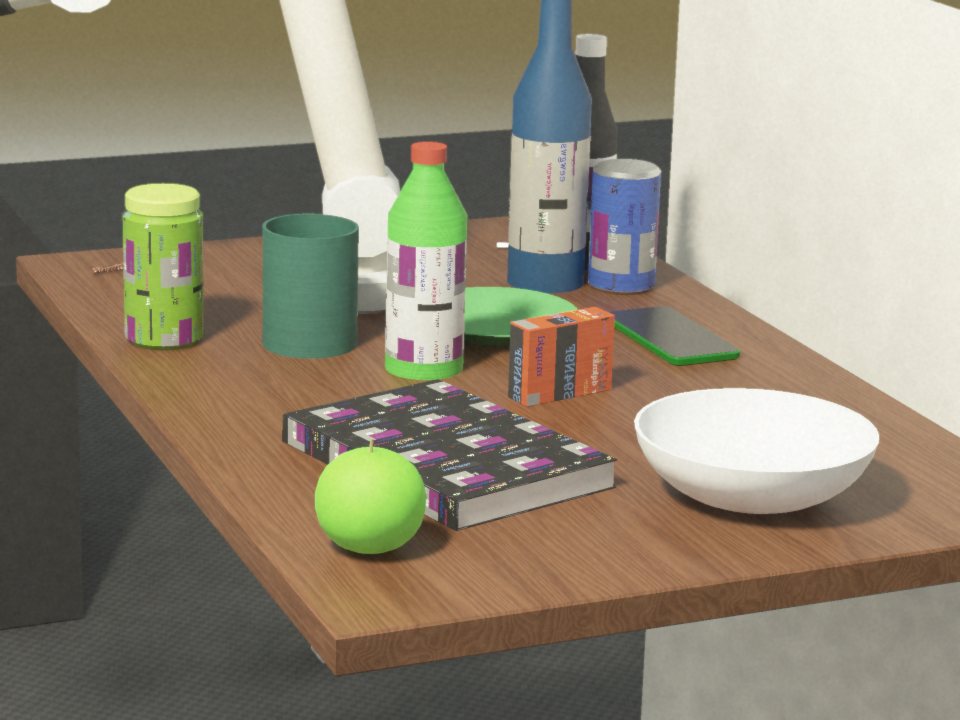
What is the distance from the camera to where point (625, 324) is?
7.608 feet

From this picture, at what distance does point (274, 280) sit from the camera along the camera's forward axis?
2.214m

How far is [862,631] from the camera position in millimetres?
2486

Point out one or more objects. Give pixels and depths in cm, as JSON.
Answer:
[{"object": "box", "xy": [560, 356], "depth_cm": 212.3}, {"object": "can", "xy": [624, 226], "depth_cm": 241.0}]

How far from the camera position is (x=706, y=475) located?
72.86 inches

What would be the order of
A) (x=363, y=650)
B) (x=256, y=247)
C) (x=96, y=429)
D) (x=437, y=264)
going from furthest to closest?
(x=96, y=429), (x=256, y=247), (x=437, y=264), (x=363, y=650)

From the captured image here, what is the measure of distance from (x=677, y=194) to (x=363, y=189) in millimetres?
554

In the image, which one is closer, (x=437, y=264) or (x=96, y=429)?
(x=437, y=264)

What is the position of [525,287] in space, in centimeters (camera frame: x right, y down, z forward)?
(4.4, -7.1, 243.9)

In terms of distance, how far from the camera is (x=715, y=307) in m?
2.406

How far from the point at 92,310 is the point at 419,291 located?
363mm

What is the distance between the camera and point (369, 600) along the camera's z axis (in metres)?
1.728

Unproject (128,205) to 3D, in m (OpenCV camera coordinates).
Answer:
(-0.310, -0.136, 2.205)

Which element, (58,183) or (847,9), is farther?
(58,183)

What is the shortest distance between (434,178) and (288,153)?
470.3 centimetres

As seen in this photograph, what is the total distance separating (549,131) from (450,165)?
4355 millimetres

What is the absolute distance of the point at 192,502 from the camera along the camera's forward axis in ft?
14.337

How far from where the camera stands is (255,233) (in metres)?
6.029
